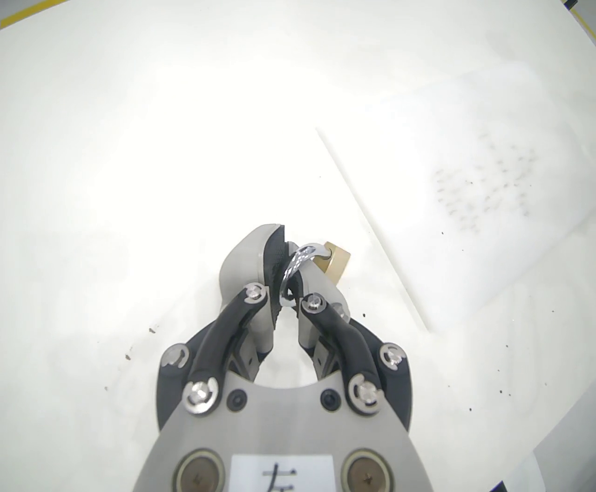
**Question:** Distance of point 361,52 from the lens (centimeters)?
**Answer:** 20.8

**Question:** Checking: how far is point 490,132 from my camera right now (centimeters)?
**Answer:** 20.9

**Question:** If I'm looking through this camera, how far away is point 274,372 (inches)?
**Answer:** 6.2

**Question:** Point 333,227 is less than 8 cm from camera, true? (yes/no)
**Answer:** no

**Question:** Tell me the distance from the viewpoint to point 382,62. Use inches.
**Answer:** 8.2

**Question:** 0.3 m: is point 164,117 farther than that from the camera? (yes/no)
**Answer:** no

